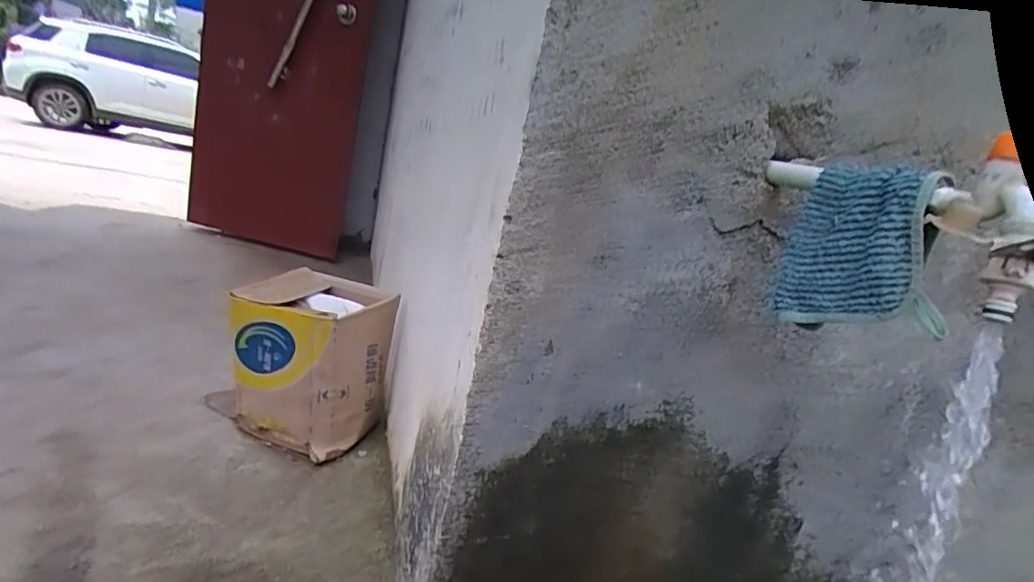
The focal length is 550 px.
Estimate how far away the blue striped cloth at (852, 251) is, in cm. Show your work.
Edges: (773, 313), (941, 314)
Real size ≈ 14.8 cm
Size in pixels = √((941 − 773)² + (314 − 313)²) = 168 px
Depth = focal length × real size ÷ size in pixels = 550 × 14.8 ÷ 168 = 48.5 cm
